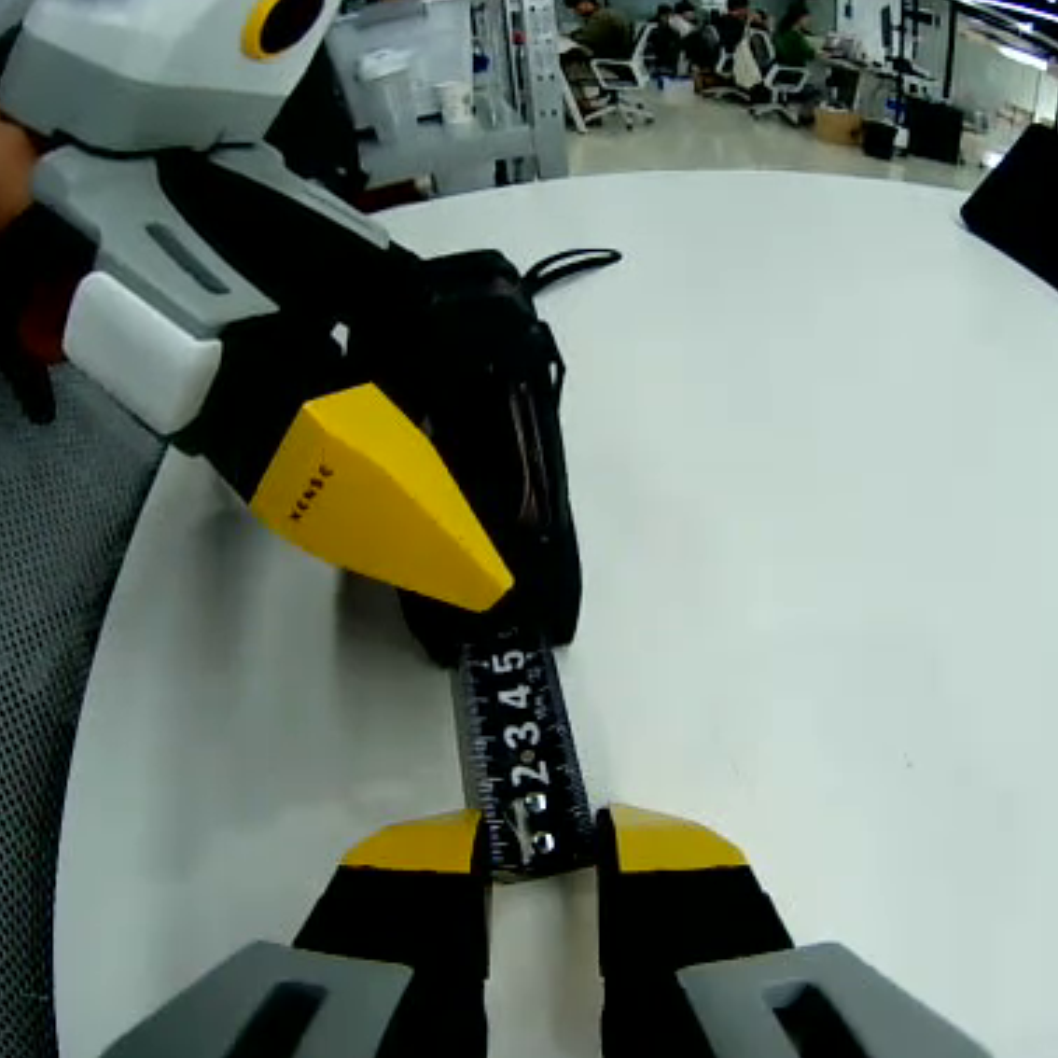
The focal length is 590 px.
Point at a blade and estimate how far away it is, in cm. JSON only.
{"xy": [505, 729], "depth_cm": 12.4}
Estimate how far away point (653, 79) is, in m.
3.78
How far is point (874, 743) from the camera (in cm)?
12.5
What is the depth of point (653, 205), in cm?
37.1
